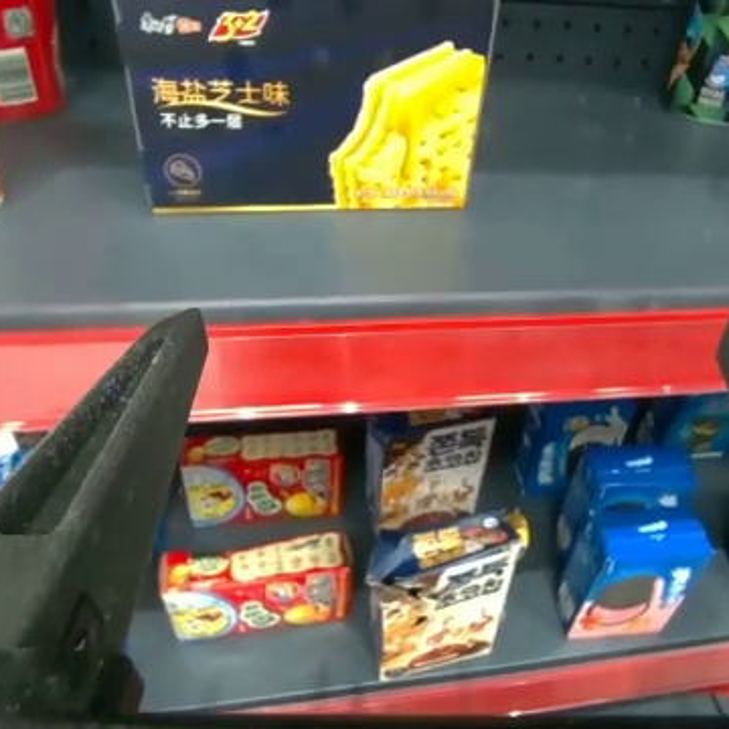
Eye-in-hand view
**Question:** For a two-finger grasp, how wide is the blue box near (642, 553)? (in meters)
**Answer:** 0.112 m.

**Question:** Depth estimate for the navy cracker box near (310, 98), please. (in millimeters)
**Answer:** 292 mm.

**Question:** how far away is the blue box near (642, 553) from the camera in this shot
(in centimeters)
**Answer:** 53.1 cm.

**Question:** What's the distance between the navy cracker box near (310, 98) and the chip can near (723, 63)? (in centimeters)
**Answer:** 31.6 cm.

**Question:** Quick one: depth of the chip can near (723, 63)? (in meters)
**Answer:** 0.448 m.

